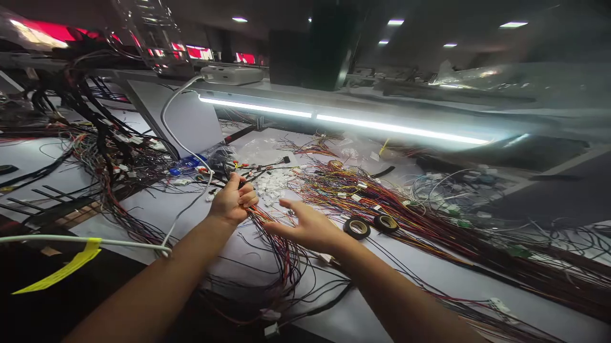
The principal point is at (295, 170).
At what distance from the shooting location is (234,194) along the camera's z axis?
284mm

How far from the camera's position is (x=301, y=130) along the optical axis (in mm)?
918

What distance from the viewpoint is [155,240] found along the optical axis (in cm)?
33.8

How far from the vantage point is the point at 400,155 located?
0.698 meters

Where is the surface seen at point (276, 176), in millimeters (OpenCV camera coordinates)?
(-68, 29, 546)

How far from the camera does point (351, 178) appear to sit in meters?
0.521

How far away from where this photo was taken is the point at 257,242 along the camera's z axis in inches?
13.89

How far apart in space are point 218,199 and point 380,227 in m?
0.406

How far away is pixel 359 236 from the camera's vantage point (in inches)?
14.64

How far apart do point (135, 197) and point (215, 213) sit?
1.255 feet

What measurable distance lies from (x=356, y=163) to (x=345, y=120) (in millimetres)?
357

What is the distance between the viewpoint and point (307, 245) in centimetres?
21.3

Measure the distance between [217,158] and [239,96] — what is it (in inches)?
10.97

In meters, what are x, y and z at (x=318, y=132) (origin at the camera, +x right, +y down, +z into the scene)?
(0.140, -0.296, 0.893)

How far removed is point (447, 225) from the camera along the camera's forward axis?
41.4 cm

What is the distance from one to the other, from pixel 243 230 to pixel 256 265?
9.9 centimetres

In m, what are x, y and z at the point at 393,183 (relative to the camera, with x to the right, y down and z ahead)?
(0.351, 0.062, 0.539)
